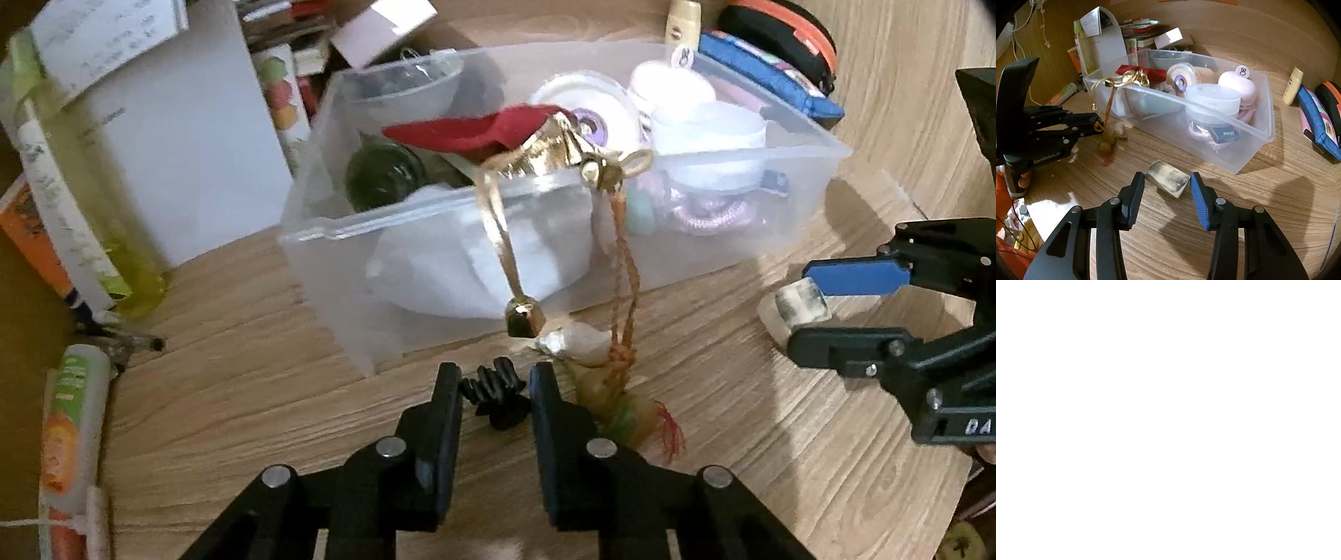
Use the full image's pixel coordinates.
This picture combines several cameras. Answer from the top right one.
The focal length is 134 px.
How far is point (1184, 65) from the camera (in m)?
0.169
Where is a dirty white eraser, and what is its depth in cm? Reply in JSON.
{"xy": [1168, 181], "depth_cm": 11.8}
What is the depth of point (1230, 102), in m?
0.121
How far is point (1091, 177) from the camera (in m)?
0.147
